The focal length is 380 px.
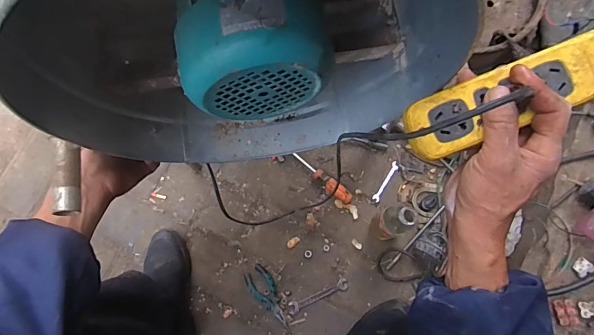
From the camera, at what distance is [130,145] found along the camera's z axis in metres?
0.439

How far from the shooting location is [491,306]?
0.314 metres

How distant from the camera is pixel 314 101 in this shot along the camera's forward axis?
542 mm

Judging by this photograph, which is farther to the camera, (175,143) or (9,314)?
(175,143)

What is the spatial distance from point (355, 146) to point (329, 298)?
376 mm

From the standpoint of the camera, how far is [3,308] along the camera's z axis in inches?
13.56

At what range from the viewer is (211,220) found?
928 millimetres

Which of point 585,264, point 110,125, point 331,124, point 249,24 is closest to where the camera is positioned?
point 249,24

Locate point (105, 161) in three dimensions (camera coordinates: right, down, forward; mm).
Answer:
(-232, -7, 464)

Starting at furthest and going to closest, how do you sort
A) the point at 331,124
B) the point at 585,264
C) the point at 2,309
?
1. the point at 585,264
2. the point at 331,124
3. the point at 2,309

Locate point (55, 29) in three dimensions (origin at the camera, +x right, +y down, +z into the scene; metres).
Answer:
(-0.247, -0.141, 0.391)

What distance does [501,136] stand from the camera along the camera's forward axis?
310mm

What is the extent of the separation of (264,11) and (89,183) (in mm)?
304

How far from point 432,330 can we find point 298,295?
1.864 feet

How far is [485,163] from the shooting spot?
1.031 ft

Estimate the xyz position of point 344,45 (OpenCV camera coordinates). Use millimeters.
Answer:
(55, -141, 443)

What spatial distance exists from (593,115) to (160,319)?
98.6 centimetres

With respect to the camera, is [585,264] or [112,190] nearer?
[112,190]

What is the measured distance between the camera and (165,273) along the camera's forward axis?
2.727ft

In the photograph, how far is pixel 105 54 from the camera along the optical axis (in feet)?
1.444

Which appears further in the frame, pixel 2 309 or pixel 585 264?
pixel 585 264

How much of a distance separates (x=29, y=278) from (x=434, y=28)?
467 millimetres

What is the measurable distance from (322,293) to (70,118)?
2.217ft
